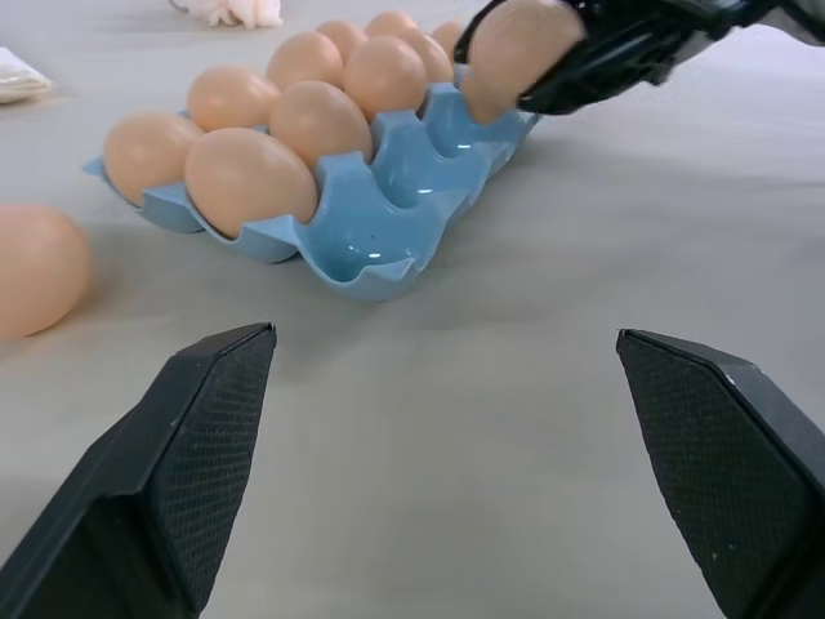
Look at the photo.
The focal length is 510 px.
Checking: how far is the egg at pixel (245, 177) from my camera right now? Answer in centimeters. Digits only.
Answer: 17.4
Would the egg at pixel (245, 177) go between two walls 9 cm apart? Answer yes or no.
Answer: yes
